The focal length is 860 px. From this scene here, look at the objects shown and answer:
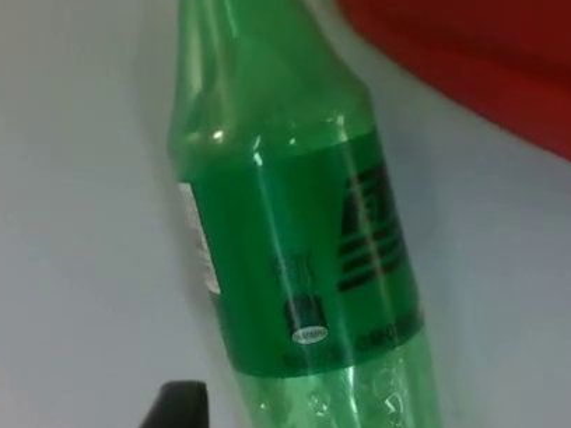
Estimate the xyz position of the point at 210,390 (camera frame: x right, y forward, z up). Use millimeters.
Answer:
(-25, 291, -60)

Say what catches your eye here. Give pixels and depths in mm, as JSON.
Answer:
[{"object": "red tray", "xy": [524, 9], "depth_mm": 294}]

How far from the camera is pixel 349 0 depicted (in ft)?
0.896

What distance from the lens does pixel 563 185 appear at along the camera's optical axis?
309 millimetres

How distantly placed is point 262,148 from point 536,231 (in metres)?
0.124

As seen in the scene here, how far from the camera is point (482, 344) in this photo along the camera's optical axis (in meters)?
0.309

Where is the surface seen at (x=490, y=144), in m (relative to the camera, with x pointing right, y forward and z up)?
(0.070, 0.301, 0.024)

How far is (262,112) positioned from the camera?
0.772 feet

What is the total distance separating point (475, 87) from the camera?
28.3 centimetres

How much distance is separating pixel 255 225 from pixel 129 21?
8.5 centimetres

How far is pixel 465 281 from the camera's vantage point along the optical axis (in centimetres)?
30.5

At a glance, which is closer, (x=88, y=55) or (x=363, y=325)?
(x=363, y=325)

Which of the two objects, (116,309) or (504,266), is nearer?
(116,309)

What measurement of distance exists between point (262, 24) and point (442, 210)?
0.099 metres

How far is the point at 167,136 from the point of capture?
276 mm

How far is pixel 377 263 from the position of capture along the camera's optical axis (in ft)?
0.784

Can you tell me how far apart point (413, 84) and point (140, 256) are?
0.356ft

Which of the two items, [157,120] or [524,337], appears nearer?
[157,120]
